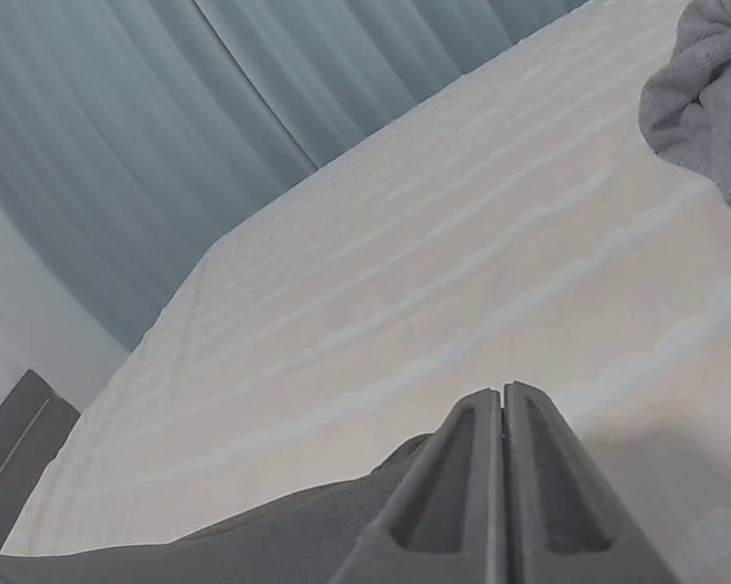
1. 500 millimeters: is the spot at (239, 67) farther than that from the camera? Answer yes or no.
Yes.
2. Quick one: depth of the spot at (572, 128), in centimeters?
32.7 centimeters.
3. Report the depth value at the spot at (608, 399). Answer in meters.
0.154 meters.
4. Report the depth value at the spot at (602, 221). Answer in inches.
8.7 inches.
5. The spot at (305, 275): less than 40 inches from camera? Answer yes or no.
Yes.
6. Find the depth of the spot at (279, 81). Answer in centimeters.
128.2 centimeters.
